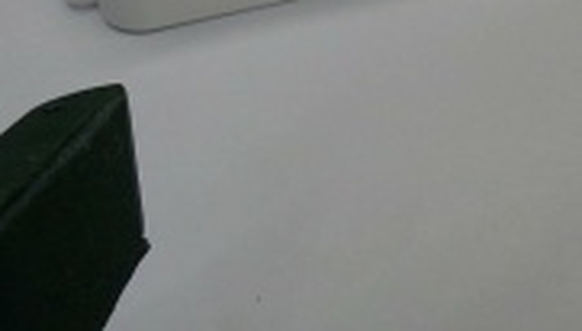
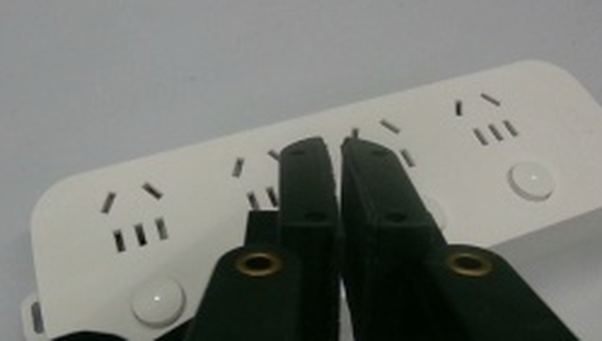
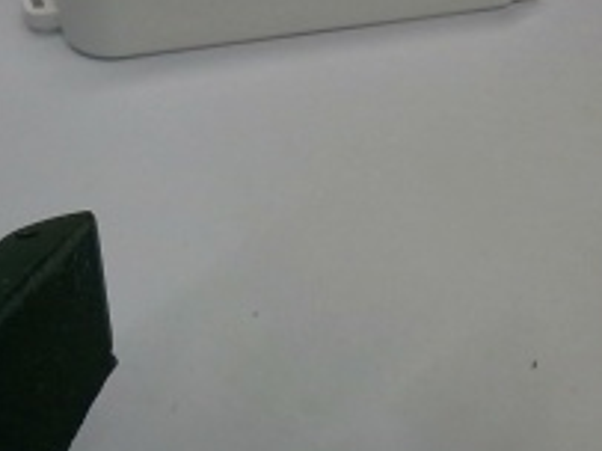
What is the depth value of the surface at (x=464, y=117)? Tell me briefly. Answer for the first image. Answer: 9.0 inches from the camera.
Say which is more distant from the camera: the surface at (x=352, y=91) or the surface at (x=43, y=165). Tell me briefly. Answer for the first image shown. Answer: The surface at (x=352, y=91) is further away.
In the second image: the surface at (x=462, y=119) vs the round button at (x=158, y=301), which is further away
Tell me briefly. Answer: Farther: the surface at (x=462, y=119)
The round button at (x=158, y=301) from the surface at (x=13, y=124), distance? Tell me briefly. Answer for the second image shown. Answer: I get 4.9 inches.
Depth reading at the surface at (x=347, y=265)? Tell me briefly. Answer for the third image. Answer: The depth is 7.0 inches.
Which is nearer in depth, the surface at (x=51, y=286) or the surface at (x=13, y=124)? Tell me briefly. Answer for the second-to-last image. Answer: Looks like the surface at (x=51, y=286).
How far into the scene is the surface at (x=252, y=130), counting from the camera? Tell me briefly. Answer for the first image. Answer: Looks like 9.0 inches.
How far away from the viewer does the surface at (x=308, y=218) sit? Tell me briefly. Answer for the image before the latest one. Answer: It's 3.4 inches away.
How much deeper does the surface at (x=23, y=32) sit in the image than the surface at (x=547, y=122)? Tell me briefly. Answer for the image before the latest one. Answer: Roughly 2.3 inches farther from the camera.
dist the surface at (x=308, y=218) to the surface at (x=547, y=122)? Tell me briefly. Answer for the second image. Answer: The distance is about 5.6 inches.
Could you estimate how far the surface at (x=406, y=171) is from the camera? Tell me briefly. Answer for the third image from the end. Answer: Maybe 8.4 inches.
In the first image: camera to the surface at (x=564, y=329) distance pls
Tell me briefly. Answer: I'd say 6.7 inches.
